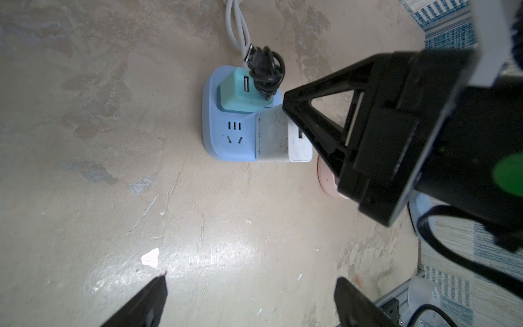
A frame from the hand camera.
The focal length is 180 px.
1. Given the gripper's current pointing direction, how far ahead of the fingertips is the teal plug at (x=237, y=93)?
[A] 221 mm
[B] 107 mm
B
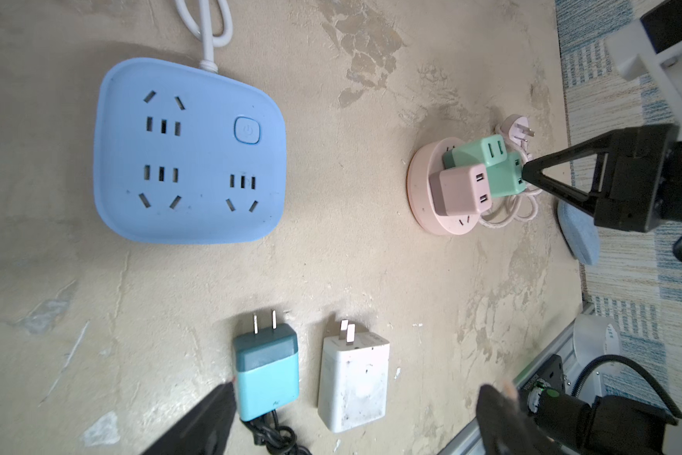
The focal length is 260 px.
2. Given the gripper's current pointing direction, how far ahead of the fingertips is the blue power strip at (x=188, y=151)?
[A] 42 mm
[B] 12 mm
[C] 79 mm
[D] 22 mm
C
